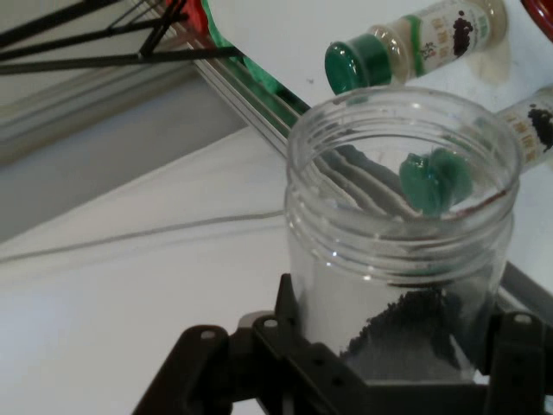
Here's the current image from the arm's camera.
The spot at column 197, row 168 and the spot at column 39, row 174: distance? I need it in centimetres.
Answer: 31.8
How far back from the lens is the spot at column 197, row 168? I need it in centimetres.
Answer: 92.3
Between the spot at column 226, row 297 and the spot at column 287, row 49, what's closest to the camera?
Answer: spot at column 287, row 49
